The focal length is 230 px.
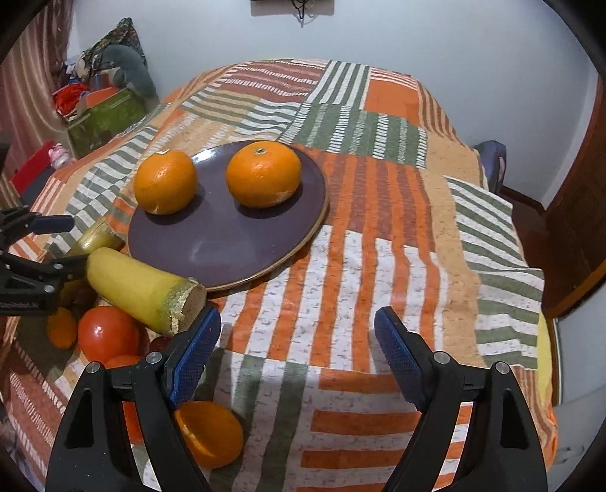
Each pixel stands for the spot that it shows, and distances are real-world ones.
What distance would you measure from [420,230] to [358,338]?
0.356 ft

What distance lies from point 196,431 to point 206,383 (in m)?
0.04

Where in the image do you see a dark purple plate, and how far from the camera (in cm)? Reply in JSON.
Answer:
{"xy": [227, 250], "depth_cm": 17.1}

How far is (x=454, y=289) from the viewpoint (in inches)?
5.36

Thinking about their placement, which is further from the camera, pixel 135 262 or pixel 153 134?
pixel 153 134

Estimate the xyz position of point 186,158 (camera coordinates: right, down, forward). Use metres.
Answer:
(-0.102, -0.087, 0.189)

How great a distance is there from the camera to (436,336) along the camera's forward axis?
12.9 centimetres

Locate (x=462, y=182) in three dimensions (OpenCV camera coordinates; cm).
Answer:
(20.4, -8.5, 22.6)

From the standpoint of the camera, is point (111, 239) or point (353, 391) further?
point (111, 239)

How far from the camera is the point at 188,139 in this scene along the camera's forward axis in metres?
0.28

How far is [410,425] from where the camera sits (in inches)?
3.42

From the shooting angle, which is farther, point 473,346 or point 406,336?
point 473,346

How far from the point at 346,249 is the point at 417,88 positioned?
51.4 cm

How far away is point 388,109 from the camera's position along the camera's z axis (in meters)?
0.34

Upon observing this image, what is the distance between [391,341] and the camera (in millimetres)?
89

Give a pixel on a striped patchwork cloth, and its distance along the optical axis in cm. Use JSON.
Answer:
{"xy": [379, 235], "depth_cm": 17.3}

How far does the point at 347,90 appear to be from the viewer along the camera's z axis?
37.3 cm

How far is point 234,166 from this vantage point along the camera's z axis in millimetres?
176

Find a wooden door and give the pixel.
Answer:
(580, 227)

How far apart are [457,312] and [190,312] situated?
6.79 inches
